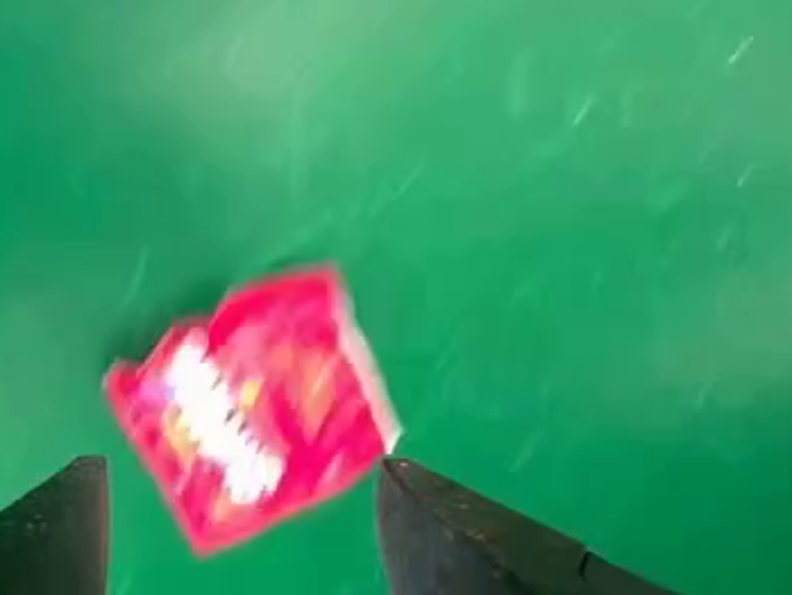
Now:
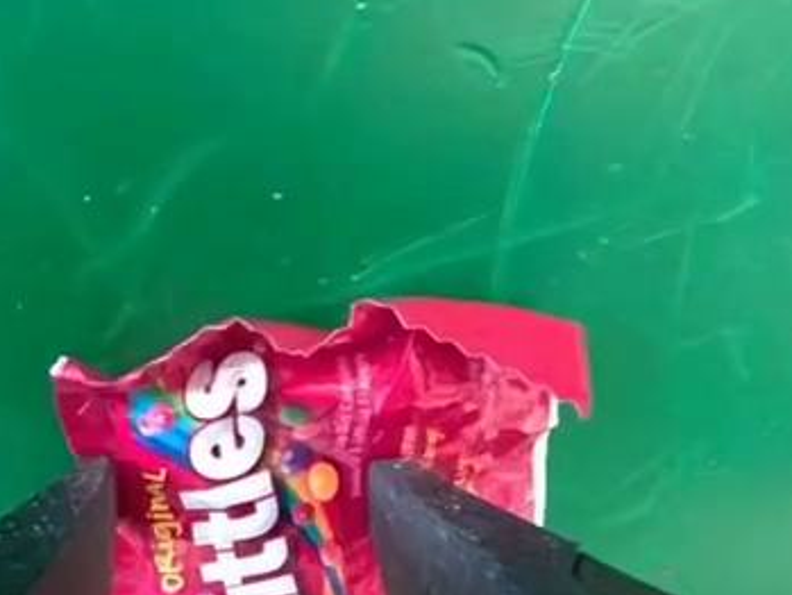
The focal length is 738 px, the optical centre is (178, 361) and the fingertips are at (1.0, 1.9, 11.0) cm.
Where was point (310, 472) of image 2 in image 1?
[245, 385]
